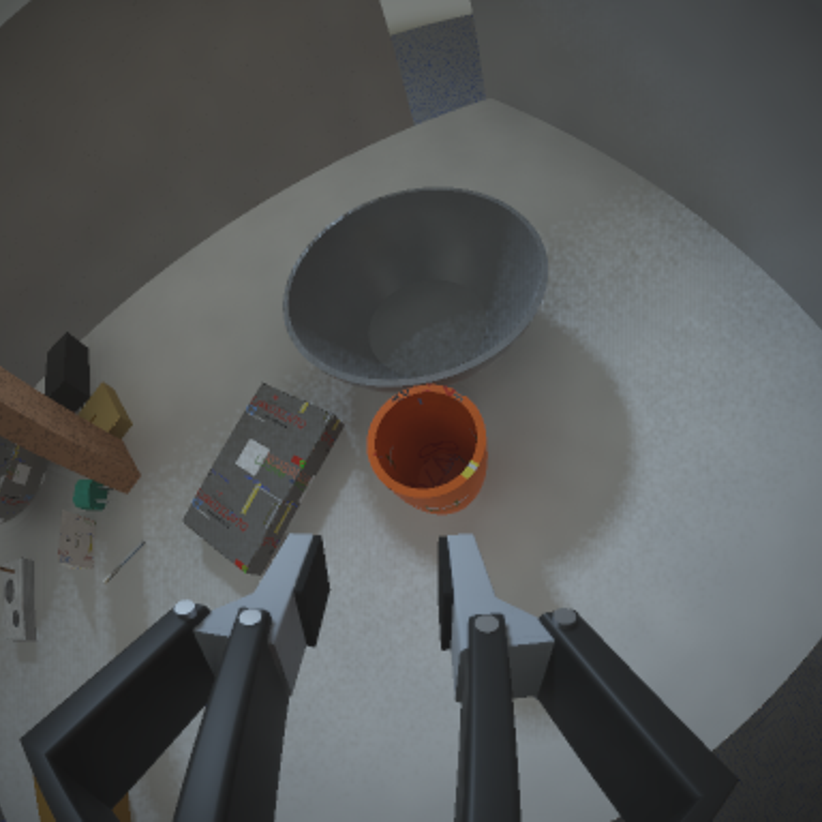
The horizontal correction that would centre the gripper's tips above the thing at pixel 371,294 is 18.4 centimeters.
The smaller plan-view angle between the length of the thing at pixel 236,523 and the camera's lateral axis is 62°.
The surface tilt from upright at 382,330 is 90°.
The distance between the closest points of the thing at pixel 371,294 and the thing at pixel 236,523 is 2.7 centimeters.
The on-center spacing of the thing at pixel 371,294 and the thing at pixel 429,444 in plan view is 12.2 centimeters.
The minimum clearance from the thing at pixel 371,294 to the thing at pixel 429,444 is 0.7 centimeters.
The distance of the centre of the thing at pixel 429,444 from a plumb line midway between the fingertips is 6.2 centimeters.
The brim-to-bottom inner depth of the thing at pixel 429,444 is 7.1 centimeters.
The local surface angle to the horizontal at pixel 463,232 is 58°.
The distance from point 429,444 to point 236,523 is 13.7 centimeters.
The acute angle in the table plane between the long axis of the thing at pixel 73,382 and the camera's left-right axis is 58°.
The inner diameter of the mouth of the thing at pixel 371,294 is 16.7 centimeters.
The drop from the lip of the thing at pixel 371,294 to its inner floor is 6.3 centimeters.
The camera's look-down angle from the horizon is 62°.
